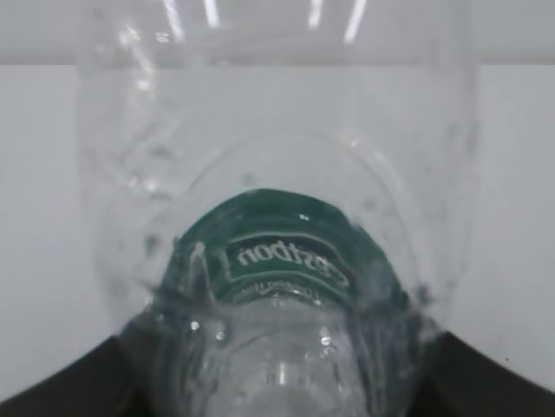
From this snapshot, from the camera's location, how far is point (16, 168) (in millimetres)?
244

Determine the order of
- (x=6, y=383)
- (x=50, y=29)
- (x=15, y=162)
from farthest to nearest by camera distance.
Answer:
1. (x=50, y=29)
2. (x=15, y=162)
3. (x=6, y=383)

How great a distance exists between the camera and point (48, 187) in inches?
9.08

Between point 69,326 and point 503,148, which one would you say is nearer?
point 69,326

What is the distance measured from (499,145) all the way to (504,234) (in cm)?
7.1

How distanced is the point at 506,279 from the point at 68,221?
0.21 meters

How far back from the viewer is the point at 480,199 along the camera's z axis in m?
0.23

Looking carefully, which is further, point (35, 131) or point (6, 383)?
point (35, 131)

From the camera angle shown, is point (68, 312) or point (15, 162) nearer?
point (68, 312)

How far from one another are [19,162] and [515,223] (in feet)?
0.89

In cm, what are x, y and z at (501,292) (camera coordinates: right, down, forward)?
(9.6, 4.3, 18.6)

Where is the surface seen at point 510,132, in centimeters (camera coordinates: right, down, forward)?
(14.2, -3.7, 26.3)

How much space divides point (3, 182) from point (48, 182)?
2.5 centimetres

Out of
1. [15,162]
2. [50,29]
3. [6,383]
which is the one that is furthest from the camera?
[50,29]

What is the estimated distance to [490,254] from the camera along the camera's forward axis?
0.20 m

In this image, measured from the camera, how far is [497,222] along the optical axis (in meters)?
0.21

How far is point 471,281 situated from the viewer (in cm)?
19.2

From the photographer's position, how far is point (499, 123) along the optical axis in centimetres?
27.1

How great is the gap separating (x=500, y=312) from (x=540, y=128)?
0.457 feet

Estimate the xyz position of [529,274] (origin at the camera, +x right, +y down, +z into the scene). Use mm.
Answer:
(111, 36, 191)

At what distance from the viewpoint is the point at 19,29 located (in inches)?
13.98

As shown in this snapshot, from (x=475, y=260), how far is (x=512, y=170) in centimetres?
7.0

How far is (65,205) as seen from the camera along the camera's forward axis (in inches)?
8.65
